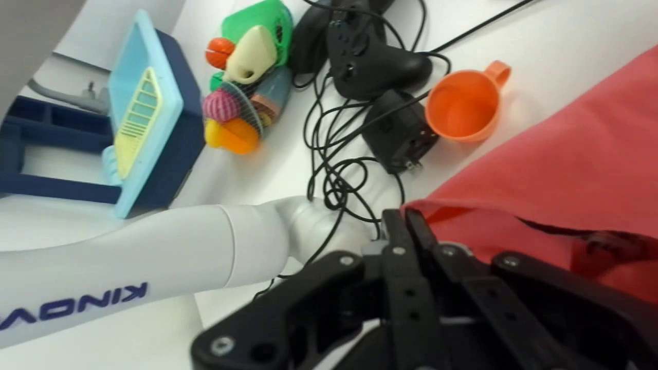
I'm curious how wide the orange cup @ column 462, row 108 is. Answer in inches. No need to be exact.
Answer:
2 inches.
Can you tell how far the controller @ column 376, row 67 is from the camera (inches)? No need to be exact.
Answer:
15 inches.
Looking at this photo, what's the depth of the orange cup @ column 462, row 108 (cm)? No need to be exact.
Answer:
33 centimetres.
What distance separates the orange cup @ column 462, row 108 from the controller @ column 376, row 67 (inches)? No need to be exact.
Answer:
4 inches.
